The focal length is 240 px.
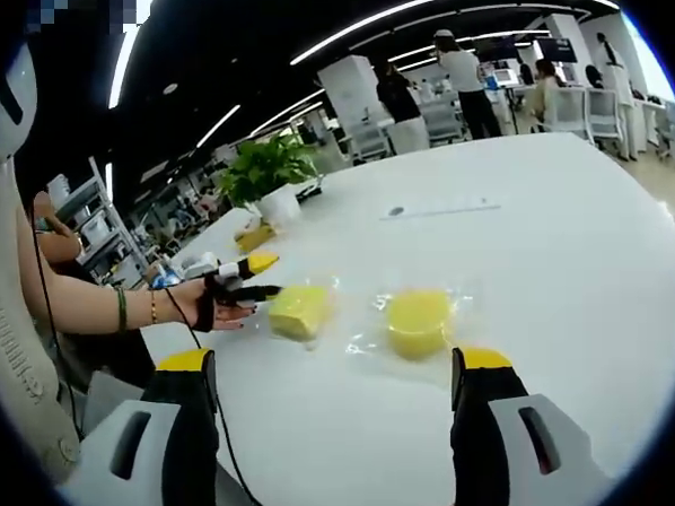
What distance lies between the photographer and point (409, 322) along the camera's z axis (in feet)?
0.79

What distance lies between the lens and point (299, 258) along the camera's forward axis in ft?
1.87

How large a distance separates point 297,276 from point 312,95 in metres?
5.53

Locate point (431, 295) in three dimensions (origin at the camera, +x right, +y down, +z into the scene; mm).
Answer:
(108, 49, 256)

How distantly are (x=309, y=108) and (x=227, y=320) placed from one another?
5581 millimetres

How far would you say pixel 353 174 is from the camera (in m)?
1.07

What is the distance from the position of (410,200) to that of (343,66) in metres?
5.41

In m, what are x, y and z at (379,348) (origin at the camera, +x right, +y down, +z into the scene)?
(0.052, 0.117, 0.272)

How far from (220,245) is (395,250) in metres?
0.90

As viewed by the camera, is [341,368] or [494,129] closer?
[341,368]

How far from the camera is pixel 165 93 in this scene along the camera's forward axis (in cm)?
209.2

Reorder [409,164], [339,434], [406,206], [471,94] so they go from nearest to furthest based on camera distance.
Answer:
[339,434] → [406,206] → [409,164] → [471,94]

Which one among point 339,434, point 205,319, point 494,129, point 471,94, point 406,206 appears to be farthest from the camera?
point 494,129

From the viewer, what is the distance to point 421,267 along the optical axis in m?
0.36

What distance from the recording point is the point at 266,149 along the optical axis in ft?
2.35

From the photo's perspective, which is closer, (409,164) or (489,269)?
(489,269)

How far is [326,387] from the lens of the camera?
0.25 metres

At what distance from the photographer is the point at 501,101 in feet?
7.29

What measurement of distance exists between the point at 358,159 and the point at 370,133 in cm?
50.8

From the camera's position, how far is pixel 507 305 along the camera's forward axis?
0.23 m

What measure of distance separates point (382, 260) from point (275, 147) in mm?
559

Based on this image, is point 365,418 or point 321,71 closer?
point 365,418

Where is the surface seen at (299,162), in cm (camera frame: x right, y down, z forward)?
(-13.3, -32.2, 79.4)
